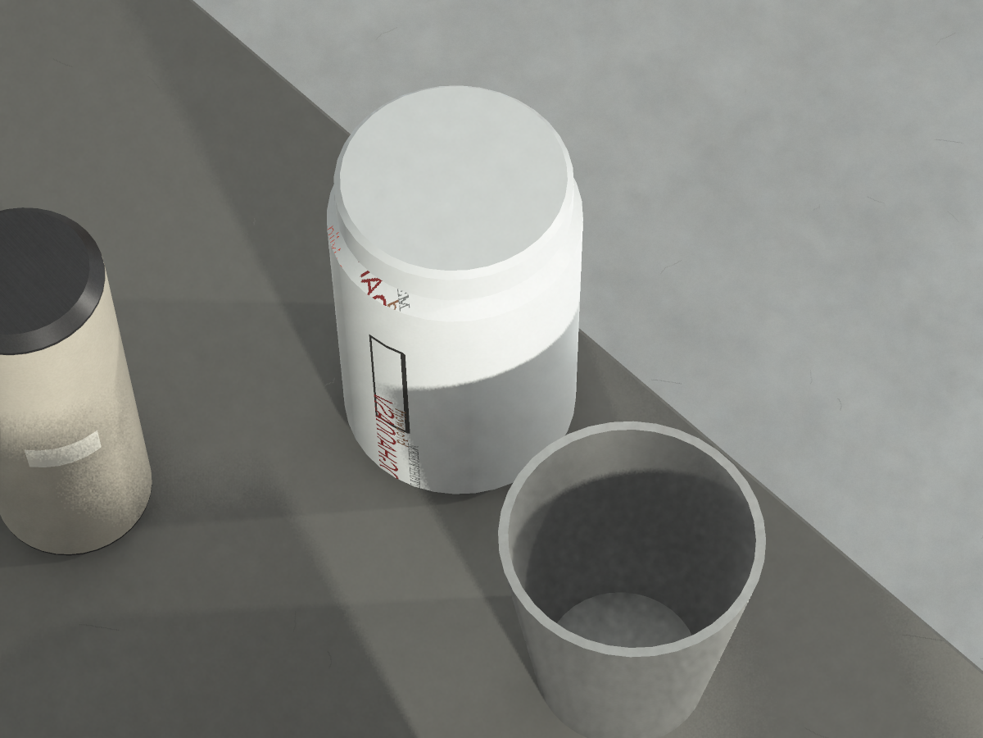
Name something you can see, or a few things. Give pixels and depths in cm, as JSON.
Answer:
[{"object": "can", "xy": [64, 392], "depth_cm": 81.4}]

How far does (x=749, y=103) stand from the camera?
180.0cm

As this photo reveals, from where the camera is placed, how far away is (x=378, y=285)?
819mm

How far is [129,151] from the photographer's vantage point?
3.251 ft

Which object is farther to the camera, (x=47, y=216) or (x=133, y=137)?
(x=133, y=137)

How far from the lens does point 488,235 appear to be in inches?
31.81

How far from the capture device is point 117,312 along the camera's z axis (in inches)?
37.51

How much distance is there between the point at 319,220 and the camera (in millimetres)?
974

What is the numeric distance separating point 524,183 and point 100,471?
16.9 cm

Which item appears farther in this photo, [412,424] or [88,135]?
[88,135]

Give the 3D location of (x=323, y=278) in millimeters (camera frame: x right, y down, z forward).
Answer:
(-60, -33, 960)

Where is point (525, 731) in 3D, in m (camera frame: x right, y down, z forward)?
(0.011, 0.118, 0.865)

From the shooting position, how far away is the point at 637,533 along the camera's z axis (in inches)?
33.92

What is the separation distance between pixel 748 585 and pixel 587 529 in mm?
79

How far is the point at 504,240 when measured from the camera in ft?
2.647

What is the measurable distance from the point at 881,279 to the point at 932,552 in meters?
0.200

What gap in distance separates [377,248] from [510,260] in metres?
0.041

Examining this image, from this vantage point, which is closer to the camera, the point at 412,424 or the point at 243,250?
the point at 412,424
